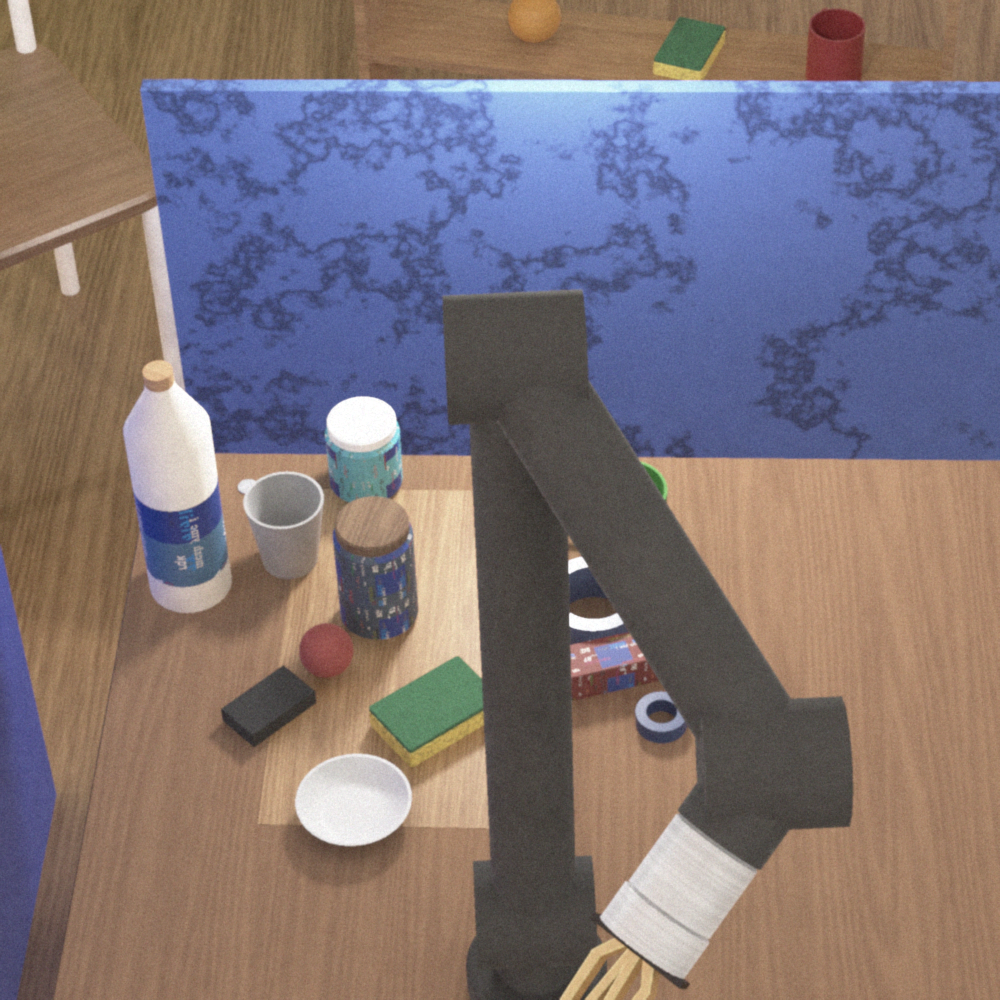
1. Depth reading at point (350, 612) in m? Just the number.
2.91
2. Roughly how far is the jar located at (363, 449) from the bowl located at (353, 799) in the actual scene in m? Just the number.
0.42
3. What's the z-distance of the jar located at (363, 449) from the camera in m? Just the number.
3.00
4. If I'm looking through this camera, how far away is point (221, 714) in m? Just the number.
2.86
